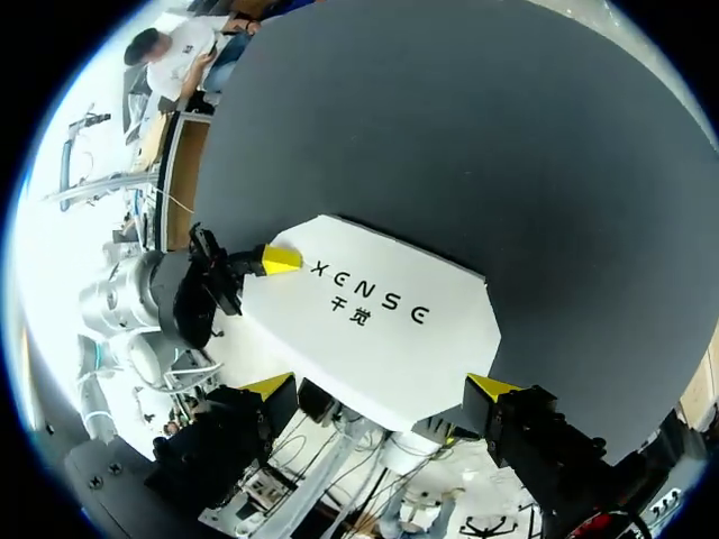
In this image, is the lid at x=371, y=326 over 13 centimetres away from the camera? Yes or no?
yes
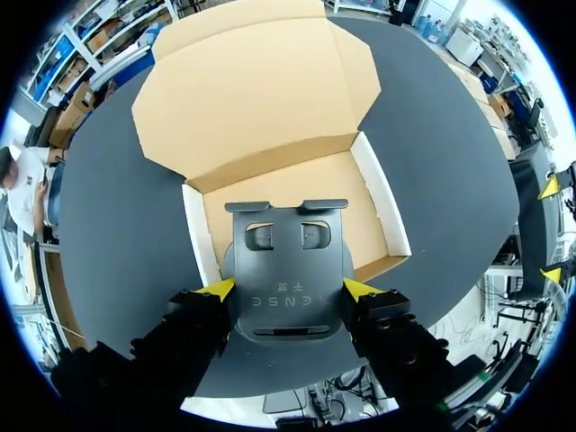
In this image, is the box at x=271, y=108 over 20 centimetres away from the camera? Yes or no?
no
